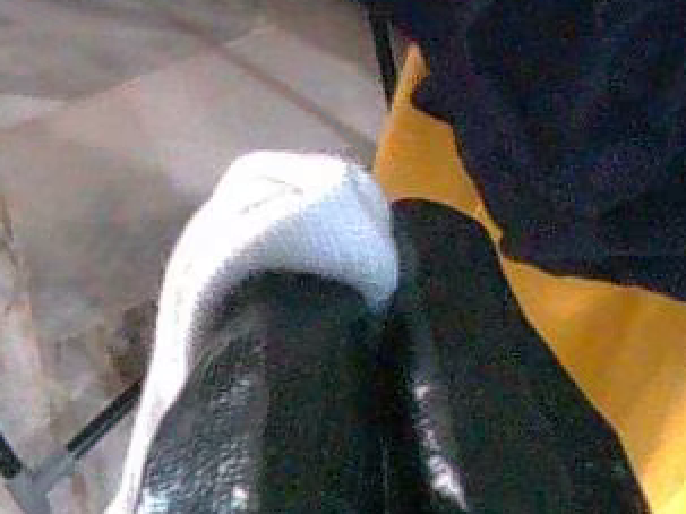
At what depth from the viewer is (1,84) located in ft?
3.286

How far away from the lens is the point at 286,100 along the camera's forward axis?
3.352 ft

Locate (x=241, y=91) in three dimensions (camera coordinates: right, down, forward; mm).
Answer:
(-115, -185, 1023)

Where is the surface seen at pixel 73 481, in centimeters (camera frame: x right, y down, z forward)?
(-22.1, 18.3, 75.8)

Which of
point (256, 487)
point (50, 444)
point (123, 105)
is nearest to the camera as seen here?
point (256, 487)

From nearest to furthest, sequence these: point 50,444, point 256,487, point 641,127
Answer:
point 256,487 < point 641,127 < point 50,444

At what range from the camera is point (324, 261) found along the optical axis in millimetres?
77

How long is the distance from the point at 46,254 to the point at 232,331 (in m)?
0.854

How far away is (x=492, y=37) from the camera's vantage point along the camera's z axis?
0.373m

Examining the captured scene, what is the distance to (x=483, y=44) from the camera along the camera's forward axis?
0.377 m

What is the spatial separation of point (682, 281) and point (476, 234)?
0.328 meters

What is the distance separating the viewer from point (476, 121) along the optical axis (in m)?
0.412

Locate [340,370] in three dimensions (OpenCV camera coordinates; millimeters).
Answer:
(0, 8, 68)

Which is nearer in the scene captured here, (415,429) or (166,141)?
(415,429)

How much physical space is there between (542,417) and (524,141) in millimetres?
339

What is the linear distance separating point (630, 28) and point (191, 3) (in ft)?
2.849

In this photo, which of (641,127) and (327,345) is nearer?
(327,345)

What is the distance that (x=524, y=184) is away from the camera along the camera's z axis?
412 millimetres

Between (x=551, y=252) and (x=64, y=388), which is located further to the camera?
(x=64, y=388)

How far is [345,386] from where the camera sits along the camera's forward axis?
0.067m

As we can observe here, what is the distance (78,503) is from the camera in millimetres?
746
